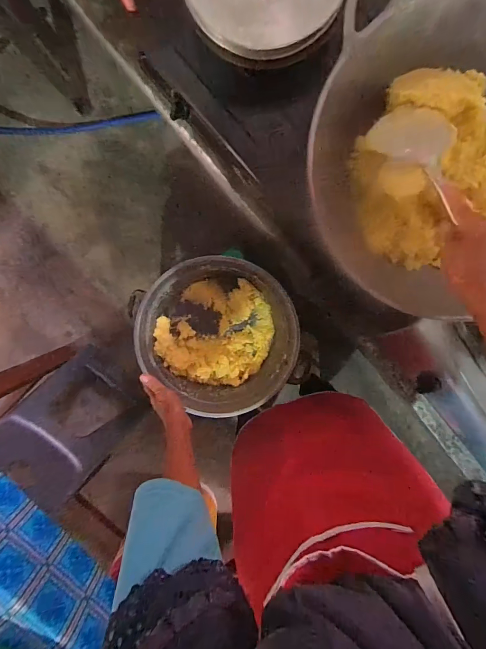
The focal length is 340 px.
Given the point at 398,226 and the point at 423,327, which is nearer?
the point at 398,226

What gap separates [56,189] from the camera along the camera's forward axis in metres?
1.091

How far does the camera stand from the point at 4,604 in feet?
1.774

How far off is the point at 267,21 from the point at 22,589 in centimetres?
99.9

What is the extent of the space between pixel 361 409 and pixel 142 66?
85.2 centimetres

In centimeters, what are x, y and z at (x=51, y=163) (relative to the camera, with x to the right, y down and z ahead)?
(-63.3, -53.2, 113.2)

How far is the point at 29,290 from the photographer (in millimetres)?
1131

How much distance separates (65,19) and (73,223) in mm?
588

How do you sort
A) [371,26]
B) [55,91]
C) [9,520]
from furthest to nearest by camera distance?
1. [55,91]
2. [9,520]
3. [371,26]

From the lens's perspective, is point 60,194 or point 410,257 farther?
point 60,194

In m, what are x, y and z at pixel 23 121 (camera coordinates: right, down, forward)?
(-0.728, -0.675, 1.137)

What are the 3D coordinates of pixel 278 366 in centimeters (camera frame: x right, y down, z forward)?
(7.5, 8.8, 72.0)

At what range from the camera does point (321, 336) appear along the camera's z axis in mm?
1175

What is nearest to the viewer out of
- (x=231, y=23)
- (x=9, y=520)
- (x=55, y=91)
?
(x=231, y=23)

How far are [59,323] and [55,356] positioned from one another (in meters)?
0.129

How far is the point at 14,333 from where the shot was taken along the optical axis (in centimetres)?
111.7

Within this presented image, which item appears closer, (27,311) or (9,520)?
(9,520)

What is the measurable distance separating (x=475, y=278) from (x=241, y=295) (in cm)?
42.4

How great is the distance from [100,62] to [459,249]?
3.977ft

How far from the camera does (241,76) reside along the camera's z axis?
1.966 ft

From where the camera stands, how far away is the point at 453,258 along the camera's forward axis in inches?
17.71

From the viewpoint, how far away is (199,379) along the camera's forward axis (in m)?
0.747

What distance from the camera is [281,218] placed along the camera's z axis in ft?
2.446
